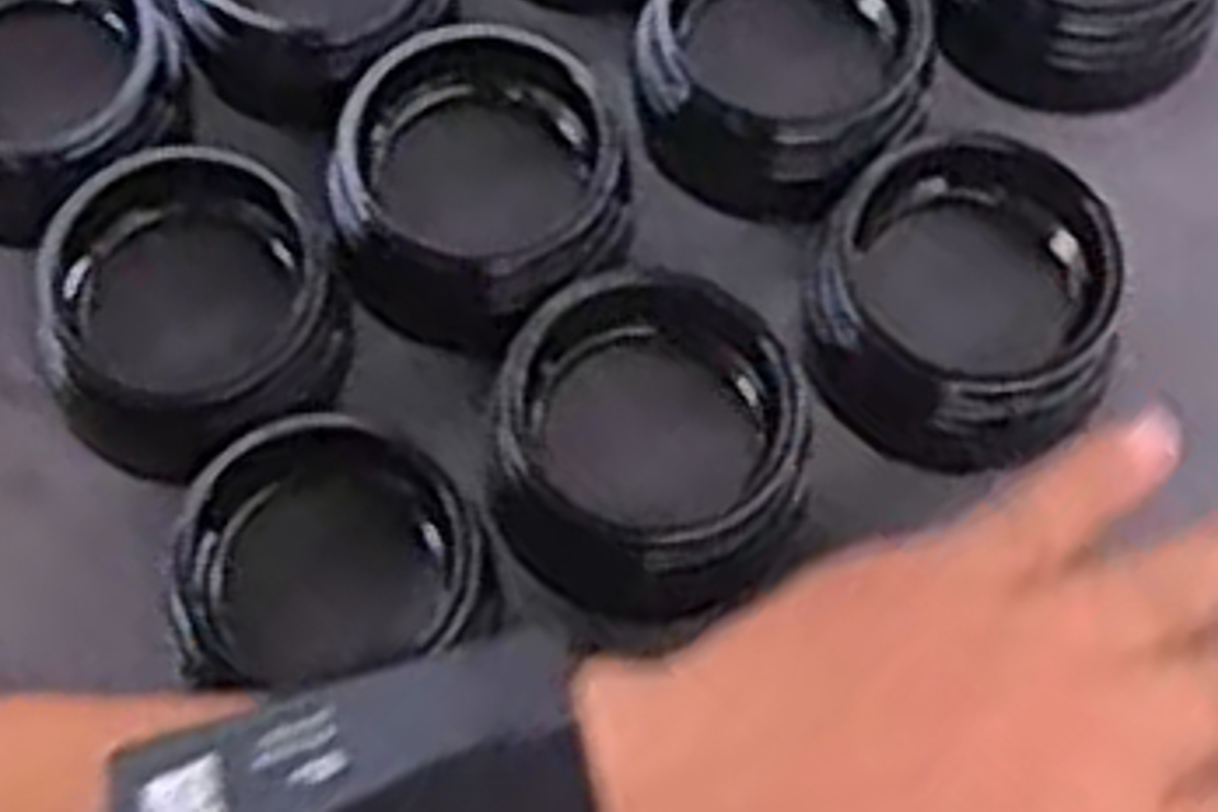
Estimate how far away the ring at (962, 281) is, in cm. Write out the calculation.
Edge pixels: (962, 130), (962, 474)
Real size ≈ 7.2 cm
Size in pixels = 474 - 130 = 344 px
Focal length ≈ 2270 px
Depth = focal length * real size / size in pixels = 2270 * 7.2 / 344 = 47.5 cm
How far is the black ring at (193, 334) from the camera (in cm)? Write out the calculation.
Edge pixels: (182, 143), (182, 483)
Real size ≈ 7.3 cm
Size in pixels = 483 - 143 = 340 px
Depth = focal length * real size / size in pixels = 2270 * 7.3 / 340 = 48.7 cm
